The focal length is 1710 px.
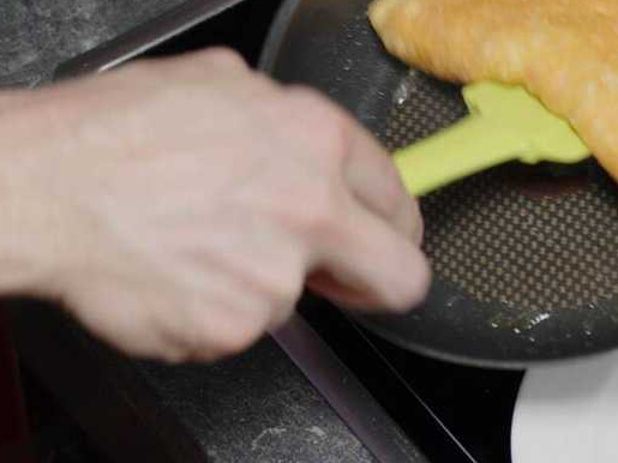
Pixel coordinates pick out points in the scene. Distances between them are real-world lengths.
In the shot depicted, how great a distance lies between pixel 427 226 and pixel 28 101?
0.22m

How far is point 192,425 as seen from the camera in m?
0.77

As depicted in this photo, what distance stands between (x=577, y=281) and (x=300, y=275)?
0.18 meters

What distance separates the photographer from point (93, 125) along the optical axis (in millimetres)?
630

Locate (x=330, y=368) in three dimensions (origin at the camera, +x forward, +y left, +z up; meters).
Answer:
(0.77, -0.01, -0.06)

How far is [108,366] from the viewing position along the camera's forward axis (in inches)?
31.8

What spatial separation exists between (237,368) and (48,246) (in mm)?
185

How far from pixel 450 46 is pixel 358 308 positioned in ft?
0.53

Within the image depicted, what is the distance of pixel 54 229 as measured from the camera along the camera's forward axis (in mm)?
625

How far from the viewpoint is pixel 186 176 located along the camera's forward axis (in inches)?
24.7

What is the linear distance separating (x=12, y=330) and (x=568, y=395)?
323 mm

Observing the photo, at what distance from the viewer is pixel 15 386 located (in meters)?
1.36

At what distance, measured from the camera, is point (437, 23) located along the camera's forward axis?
0.80 meters

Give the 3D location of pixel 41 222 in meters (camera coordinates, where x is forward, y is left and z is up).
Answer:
(0.62, 0.10, 0.00)

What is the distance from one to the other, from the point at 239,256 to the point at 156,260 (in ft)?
0.10

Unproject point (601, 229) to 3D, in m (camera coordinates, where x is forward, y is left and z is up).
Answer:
(0.78, -0.13, 0.00)

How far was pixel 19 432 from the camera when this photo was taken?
1.48m

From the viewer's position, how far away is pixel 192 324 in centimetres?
63
